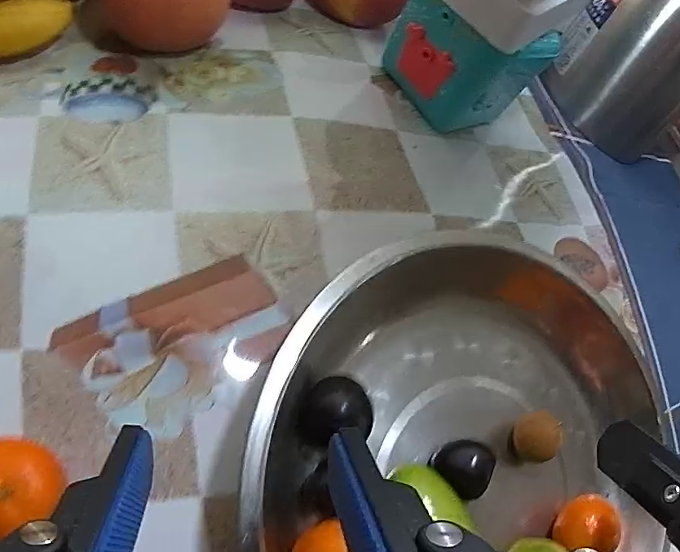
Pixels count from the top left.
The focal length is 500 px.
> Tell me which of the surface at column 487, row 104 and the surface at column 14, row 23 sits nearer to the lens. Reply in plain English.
That's the surface at column 14, row 23.
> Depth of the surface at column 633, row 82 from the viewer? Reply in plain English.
Close to 0.34 m.
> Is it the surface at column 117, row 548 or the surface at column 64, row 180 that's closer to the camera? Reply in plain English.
The closer one is the surface at column 117, row 548.
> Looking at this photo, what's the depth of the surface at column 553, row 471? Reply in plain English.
Somewhere near 0.23 m.
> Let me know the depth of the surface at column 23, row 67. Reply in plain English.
That's 0.22 m.
